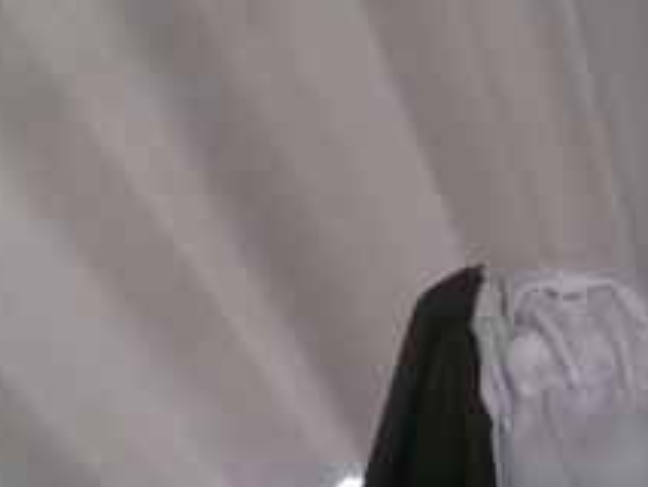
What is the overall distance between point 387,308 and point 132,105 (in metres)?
0.422

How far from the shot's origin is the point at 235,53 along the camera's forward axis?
1008 mm

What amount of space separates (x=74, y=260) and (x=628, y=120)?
0.656m

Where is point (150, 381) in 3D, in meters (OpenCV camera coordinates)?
(-0.209, 0.170, 1.213)

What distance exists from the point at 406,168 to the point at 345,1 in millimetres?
215

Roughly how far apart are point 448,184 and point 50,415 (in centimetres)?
55.1

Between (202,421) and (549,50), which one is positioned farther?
(202,421)

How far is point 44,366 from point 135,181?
0.880 ft

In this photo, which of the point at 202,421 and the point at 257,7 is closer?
the point at 257,7

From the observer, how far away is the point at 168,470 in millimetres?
1312

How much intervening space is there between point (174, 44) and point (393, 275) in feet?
1.338

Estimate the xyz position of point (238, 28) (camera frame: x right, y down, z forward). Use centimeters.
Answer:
(-8.2, -20.5, 99.5)

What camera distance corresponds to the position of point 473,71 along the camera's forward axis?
1.093 m

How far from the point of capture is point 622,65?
114.0 cm

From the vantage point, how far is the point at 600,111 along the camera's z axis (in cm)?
115.8

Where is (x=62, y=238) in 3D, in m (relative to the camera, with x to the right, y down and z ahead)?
(-0.272, -0.002, 1.065)

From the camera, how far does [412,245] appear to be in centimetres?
120.4

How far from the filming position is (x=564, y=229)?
49.54 inches

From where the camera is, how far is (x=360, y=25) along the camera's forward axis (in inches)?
40.20

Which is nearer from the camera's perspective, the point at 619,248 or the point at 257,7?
the point at 257,7

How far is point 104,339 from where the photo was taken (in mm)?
1159
